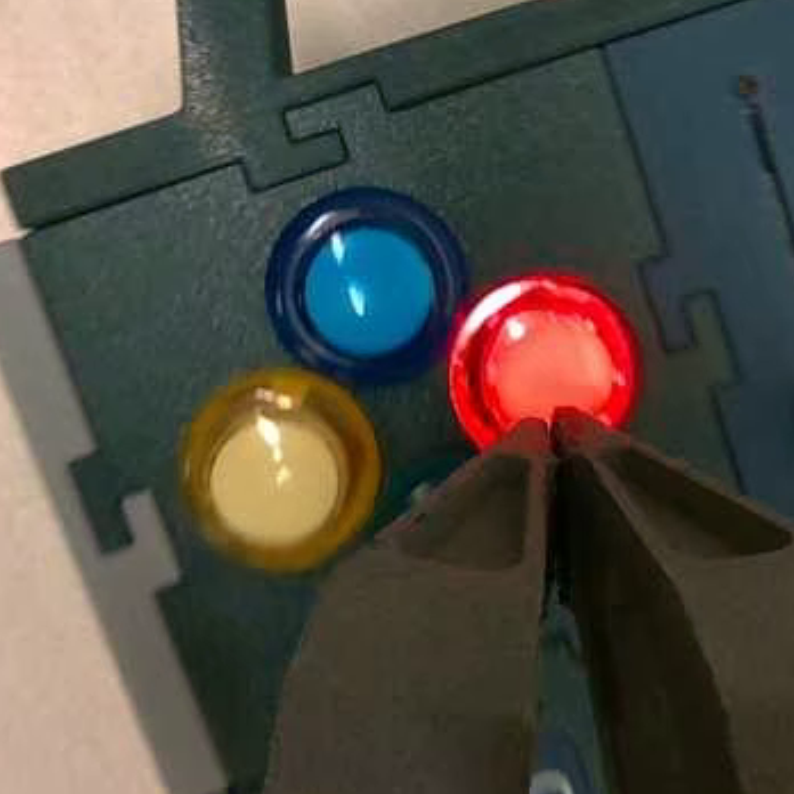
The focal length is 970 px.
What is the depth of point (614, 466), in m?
0.116
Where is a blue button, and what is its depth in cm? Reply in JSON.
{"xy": [370, 277], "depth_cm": 15.4}
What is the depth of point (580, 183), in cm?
16.6
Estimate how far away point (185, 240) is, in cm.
15.9
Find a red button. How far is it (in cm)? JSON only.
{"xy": [546, 345], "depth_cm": 15.9}
